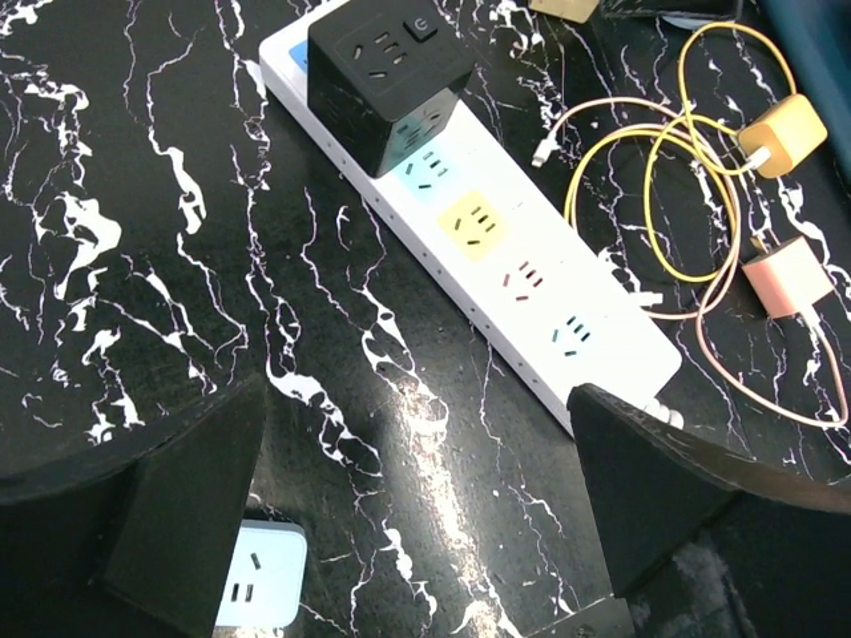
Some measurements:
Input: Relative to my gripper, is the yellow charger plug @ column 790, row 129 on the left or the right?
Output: right
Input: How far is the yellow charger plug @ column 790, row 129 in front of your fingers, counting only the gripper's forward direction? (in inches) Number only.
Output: 10.2
